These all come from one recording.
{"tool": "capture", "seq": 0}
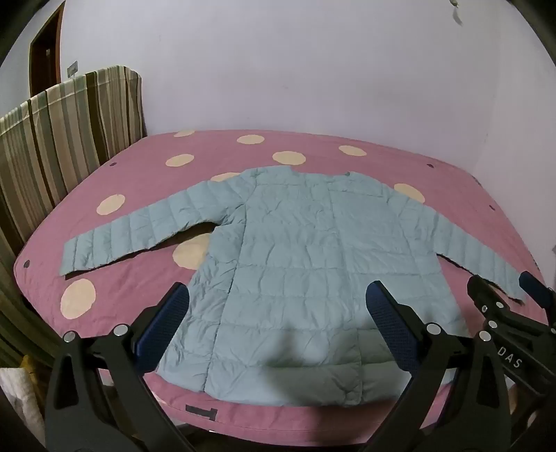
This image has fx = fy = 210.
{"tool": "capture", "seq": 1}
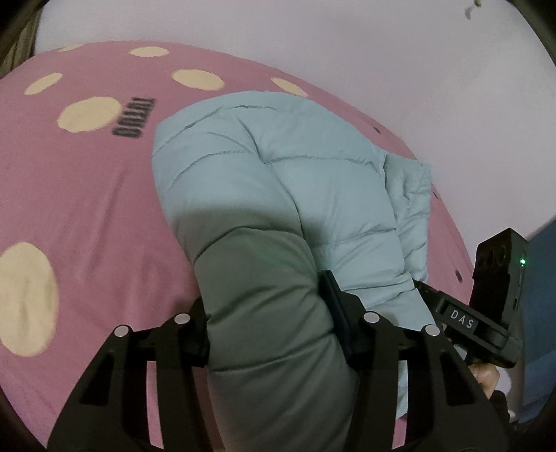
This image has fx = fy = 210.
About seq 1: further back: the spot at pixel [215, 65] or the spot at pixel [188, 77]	the spot at pixel [215, 65]
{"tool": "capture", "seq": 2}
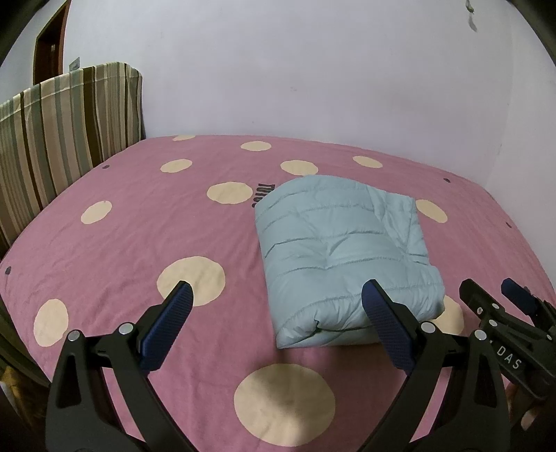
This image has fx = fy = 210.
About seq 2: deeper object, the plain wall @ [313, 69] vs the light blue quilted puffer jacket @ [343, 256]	the plain wall
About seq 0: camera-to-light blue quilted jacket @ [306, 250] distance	349 mm
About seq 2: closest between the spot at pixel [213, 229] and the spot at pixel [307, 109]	the spot at pixel [213, 229]
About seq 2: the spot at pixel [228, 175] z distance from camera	537 mm
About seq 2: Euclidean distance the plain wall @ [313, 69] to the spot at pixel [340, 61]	105 mm
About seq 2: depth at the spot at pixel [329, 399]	164 mm
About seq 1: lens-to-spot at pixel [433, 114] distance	681 mm
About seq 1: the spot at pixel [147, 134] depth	201 mm
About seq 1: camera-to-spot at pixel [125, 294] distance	117 mm
